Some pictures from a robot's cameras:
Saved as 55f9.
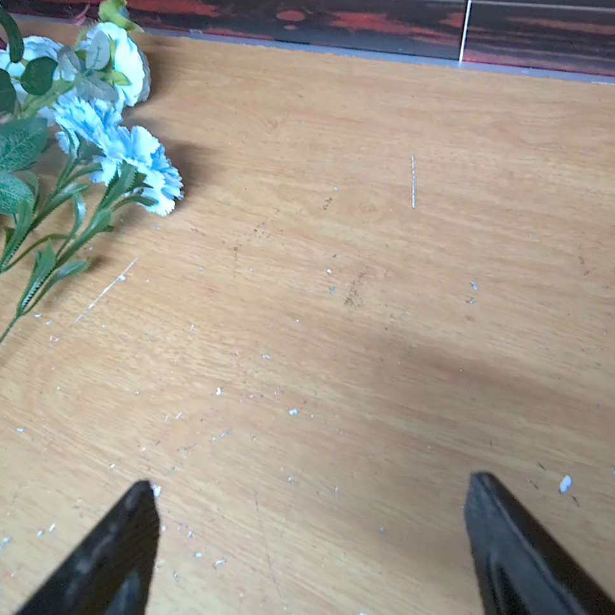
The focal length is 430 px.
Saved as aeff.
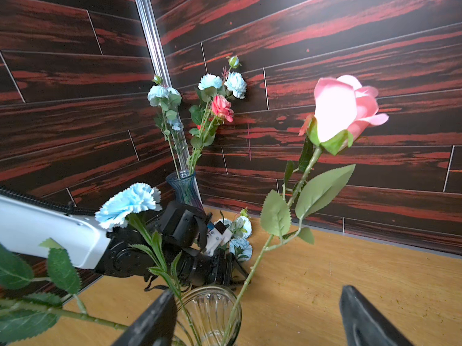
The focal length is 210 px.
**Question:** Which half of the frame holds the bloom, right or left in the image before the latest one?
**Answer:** left

